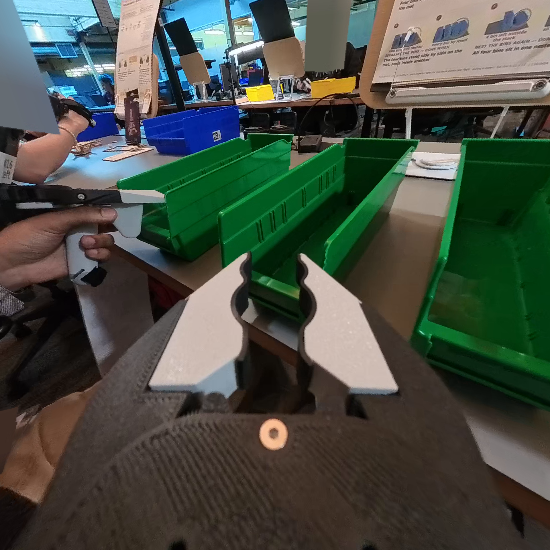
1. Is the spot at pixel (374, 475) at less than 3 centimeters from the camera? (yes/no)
No
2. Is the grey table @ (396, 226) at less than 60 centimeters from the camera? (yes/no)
Yes
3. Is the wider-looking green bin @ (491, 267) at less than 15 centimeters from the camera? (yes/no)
No
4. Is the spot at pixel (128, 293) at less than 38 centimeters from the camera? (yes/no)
No
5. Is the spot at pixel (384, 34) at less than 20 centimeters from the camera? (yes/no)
No
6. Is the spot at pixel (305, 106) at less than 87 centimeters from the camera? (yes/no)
No
